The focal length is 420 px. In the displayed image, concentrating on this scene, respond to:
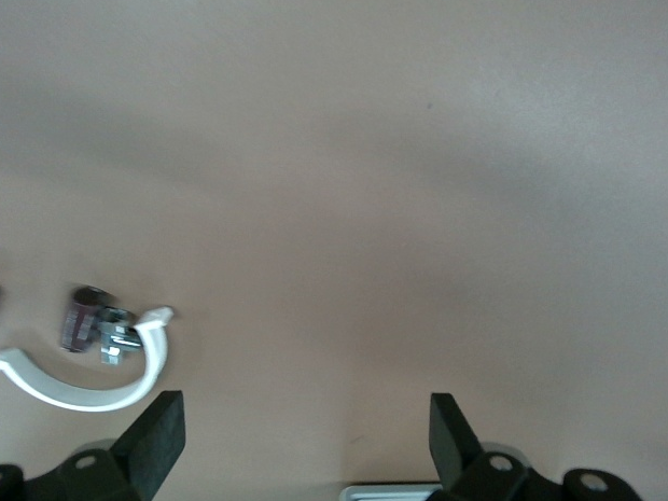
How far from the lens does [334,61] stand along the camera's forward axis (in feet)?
1.063

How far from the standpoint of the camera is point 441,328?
432 millimetres

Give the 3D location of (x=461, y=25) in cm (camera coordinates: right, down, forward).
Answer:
(9.6, -17.0, 31.6)

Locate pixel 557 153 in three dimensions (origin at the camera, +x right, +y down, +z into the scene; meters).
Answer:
(0.193, -0.083, 0.359)

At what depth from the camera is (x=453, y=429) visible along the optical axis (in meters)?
0.123

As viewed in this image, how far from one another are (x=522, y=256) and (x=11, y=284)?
49.2 centimetres

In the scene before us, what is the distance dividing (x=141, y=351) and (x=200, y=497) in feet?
0.783

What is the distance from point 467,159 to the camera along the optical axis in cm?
35.9

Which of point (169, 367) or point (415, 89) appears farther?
point (169, 367)

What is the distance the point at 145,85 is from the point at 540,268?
0.387 m

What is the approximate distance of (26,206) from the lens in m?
0.366

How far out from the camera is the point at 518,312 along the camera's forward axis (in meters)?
0.427

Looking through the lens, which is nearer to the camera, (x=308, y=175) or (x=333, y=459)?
(x=308, y=175)

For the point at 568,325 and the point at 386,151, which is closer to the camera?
the point at 386,151

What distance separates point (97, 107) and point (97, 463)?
31.4cm

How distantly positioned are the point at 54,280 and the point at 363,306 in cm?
30.0

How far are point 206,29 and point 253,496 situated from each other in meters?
0.535

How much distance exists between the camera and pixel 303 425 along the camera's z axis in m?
0.484

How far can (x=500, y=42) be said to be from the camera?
0.322 meters

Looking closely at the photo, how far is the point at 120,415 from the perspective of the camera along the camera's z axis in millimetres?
470

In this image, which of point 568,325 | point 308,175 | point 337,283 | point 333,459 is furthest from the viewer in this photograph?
point 333,459

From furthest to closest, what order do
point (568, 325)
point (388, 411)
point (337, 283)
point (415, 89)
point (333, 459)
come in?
point (333, 459) → point (388, 411) → point (568, 325) → point (337, 283) → point (415, 89)

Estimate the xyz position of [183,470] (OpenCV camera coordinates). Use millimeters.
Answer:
(-187, 274, 512)
